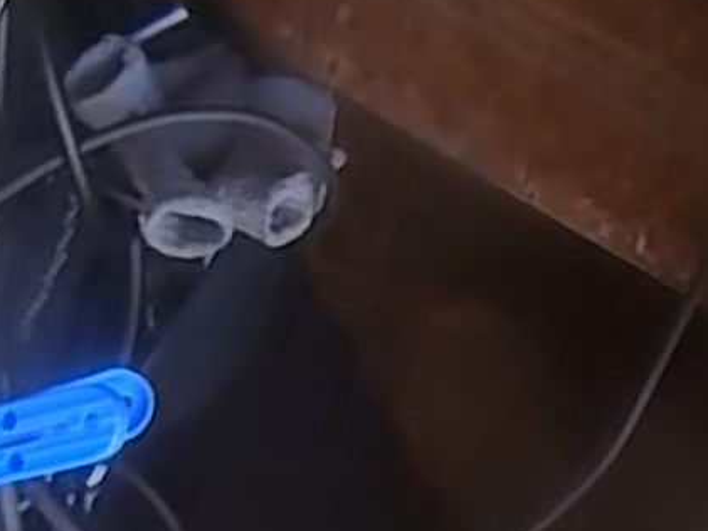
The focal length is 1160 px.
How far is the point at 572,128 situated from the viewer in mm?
504

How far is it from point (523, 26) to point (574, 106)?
0.046 m

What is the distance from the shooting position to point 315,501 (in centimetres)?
53.2

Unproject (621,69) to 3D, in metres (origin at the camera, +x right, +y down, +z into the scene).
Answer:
(0.120, -0.088, 0.508)

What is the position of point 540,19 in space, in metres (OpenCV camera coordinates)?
(0.086, -0.113, 0.521)

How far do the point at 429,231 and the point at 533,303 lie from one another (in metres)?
0.073

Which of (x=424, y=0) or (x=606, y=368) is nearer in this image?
(x=424, y=0)

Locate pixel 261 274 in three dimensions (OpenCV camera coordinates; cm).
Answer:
(-4.0, 0.3, 53.3)

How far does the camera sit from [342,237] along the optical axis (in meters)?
0.665

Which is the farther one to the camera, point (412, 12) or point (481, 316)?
point (481, 316)

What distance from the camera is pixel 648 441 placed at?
0.602m

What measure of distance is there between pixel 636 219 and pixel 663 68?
0.239 feet

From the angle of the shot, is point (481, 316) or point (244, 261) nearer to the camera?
point (244, 261)

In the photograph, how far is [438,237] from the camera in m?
0.672

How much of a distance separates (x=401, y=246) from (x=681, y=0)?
0.228m

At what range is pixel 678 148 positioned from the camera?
49.1cm

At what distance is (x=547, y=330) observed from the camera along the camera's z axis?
0.656m

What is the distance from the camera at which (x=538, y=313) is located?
0.660m

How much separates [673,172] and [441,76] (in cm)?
11.2

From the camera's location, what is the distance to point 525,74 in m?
0.513

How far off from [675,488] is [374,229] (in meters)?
0.216
